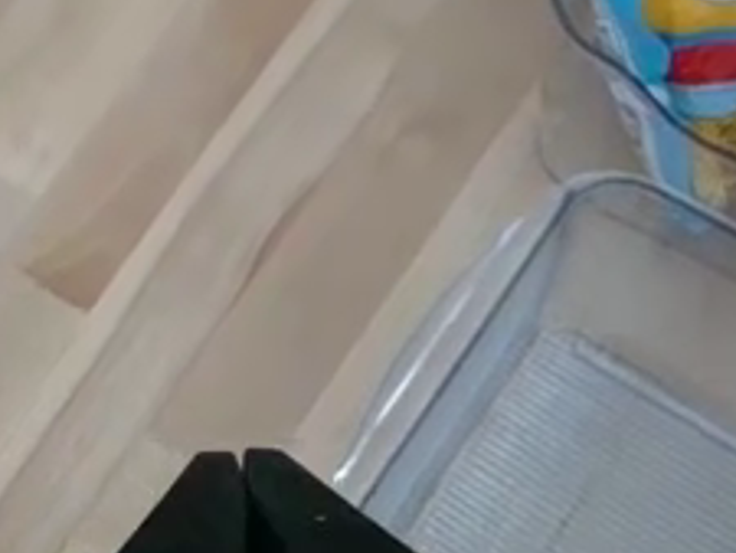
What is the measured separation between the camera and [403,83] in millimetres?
440

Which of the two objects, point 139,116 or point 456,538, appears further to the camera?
point 139,116

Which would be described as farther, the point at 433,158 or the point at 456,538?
the point at 433,158

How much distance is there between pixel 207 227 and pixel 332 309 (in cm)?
5.9

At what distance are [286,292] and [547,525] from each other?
12.5 centimetres

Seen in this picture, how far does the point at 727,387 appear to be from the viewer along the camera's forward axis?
1.331ft

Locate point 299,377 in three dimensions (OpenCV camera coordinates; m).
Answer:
(-0.027, 0.038, 0.401)

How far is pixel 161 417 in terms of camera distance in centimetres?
39.4

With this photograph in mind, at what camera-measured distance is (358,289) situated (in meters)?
0.413

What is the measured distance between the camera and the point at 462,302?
41.2 cm

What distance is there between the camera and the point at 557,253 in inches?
16.52

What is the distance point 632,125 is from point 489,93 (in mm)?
54

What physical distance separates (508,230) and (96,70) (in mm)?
180

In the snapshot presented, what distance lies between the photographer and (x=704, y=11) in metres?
0.363

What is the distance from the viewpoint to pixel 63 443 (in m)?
0.389

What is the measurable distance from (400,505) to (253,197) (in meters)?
0.131

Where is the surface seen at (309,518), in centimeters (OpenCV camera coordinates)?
(-0.5, 2.0, 8.8)

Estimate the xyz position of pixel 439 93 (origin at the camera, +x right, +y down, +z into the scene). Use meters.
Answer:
(0.026, -0.073, 0.440)

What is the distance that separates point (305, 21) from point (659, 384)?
0.647 ft

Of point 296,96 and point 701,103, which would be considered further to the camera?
point 296,96

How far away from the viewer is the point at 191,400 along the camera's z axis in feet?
1.301
